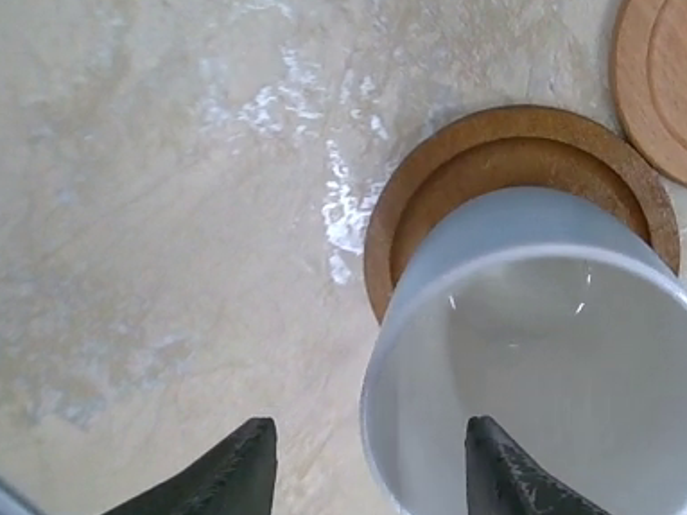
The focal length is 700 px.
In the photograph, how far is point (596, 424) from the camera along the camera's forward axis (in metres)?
0.19

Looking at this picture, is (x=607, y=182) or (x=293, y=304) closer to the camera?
(x=607, y=182)

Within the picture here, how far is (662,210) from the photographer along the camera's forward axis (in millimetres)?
226

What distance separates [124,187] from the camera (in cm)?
27.1

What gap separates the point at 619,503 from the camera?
0.537 feet

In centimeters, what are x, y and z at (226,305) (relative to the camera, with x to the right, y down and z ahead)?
(-4.5, 1.9, 27.9)

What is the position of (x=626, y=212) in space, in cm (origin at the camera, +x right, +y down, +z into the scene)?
(9.6, -1.5, 23.0)

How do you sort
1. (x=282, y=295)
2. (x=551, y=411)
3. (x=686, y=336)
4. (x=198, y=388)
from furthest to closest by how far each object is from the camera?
1. (x=198, y=388)
2. (x=282, y=295)
3. (x=551, y=411)
4. (x=686, y=336)

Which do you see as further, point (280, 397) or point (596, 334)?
point (280, 397)

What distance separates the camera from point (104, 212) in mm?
276

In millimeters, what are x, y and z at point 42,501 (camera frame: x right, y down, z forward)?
(-140, 114, 329)

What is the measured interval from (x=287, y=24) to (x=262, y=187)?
0.06 metres

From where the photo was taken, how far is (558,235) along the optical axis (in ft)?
0.47

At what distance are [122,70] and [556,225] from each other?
17.2 centimetres

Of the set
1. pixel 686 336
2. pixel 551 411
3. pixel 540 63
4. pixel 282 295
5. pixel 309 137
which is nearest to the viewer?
pixel 686 336

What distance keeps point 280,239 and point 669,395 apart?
0.497 feet

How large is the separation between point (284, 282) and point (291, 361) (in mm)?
34

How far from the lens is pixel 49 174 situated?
0.28 meters

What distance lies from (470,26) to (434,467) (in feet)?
0.47

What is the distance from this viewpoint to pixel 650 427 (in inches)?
6.64

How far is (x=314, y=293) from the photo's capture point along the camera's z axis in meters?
0.27

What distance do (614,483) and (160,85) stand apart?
0.649 ft

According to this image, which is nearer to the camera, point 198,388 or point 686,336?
point 686,336
